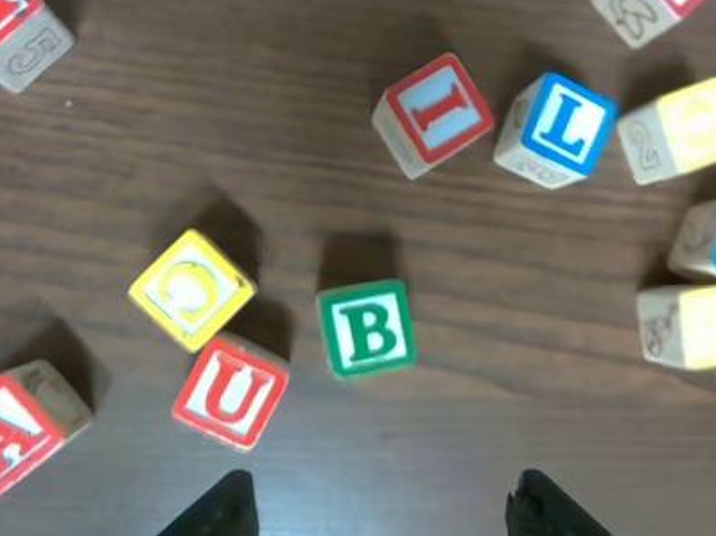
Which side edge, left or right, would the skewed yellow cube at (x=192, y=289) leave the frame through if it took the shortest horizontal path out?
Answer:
left
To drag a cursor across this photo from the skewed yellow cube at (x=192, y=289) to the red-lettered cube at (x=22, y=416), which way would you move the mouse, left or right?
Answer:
left
